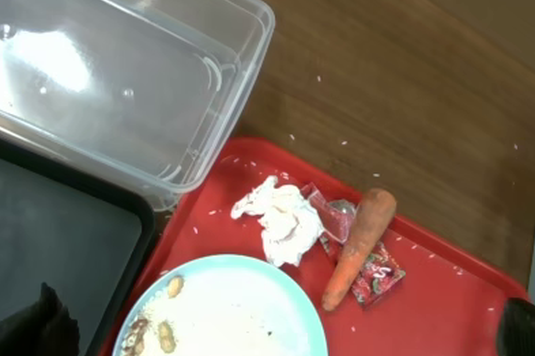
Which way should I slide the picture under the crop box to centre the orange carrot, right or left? left
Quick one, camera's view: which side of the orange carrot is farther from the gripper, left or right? right
